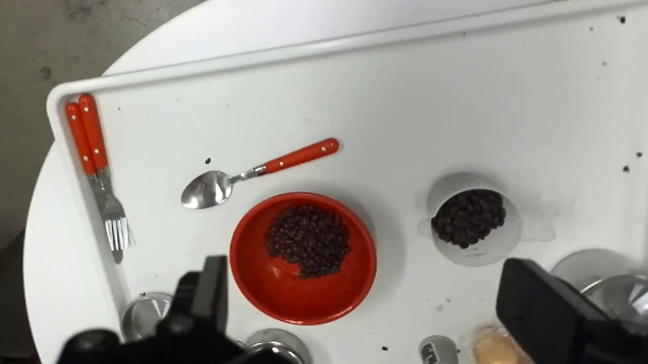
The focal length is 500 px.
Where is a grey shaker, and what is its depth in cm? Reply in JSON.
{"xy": [440, 360], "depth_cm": 60.0}
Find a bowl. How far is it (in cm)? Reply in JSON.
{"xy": [301, 303], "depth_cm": 63.1}
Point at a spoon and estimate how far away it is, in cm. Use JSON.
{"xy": [210, 190], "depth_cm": 61.6}
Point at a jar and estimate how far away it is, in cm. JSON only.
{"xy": [485, 249], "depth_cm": 57.1}
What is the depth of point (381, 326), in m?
0.637
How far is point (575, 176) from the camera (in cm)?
52.9
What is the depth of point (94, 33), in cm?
140.8
